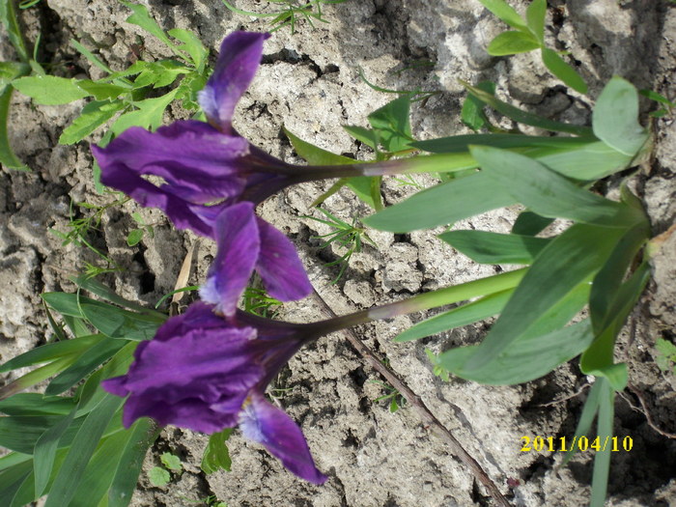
If you measured the purple iris flower at (215, 183) with a tape, what would you get along its longest side?
A. 67 mm
B. 128 mm
C. 19 mm
D. 36 mm
Answer: A. 67 mm
So how far away from us is the purple iris flower at (215, 183) in this picture?
A. 38 mm
B. 123 mm
C. 68 mm
D. 223 mm
Answer: D. 223 mm
Width across the purple petal at (182, 157), please.
A. 9 mm
B. 19 mm
C. 40 mm
Answer: B. 19 mm
How far does the purple petal at (182, 157) lie from the point of view of this shot?
A. 373 mm
B. 218 mm
C. 637 mm
Answer: B. 218 mm
how wide would u say the green leaf at (549, 191) is
Answer: 11 mm
I'd like the distance from the camera to the green leaf at (549, 191).
A. 207 mm
B. 100 mm
Answer: A. 207 mm
